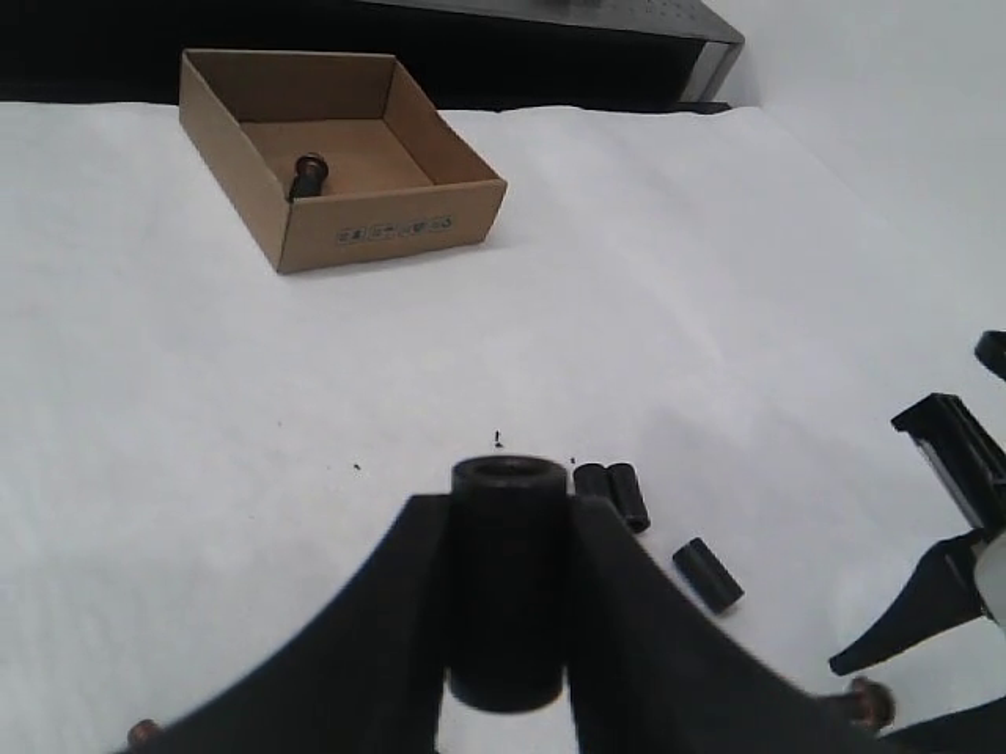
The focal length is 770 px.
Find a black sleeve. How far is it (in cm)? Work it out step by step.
Location: (506, 536)
Edges: (509, 454), (509, 713)
Span in the image = 713 − 454 = 259 px
True span ≈ 3.5 cm
Distance from the camera = focal length × true span ÷ span in the image = 770 × 3.5 ÷ 259 = 10.4 cm
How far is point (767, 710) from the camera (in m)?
0.066
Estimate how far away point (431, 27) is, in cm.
64.0
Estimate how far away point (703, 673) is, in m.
0.072
